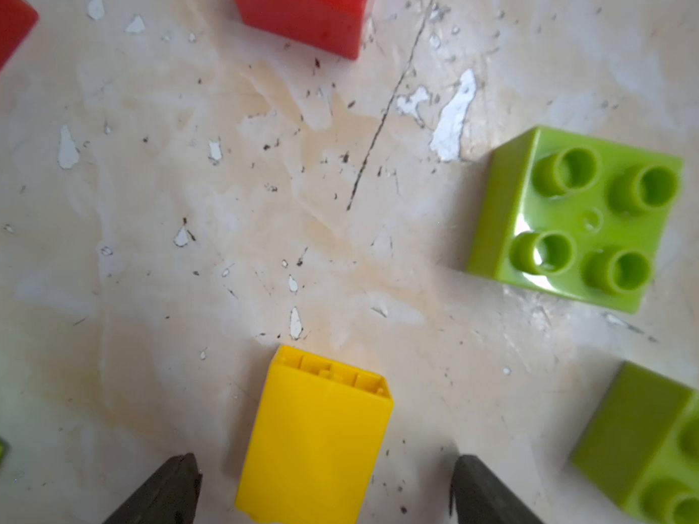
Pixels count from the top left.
Euclidean distance to the small lime-green studded brick at (578, 200) from fingertips: 90mm
